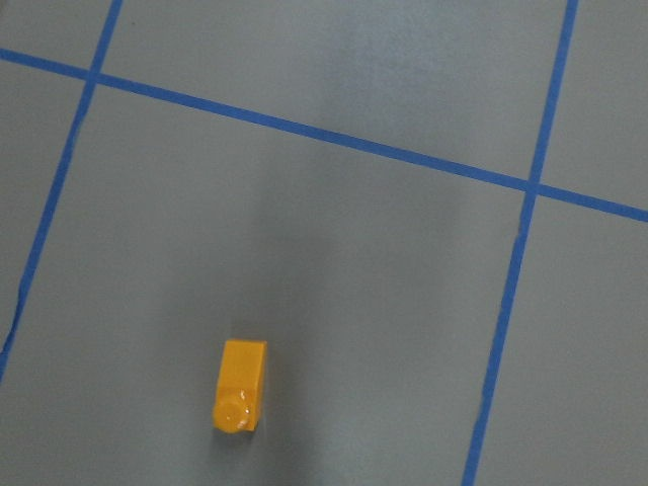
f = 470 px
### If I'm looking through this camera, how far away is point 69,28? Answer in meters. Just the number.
0.425

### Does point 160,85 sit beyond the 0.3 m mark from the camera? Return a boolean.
True

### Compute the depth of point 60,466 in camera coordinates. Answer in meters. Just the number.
0.390

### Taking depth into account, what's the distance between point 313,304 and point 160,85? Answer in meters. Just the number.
0.238

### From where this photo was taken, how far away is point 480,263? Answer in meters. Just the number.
0.405

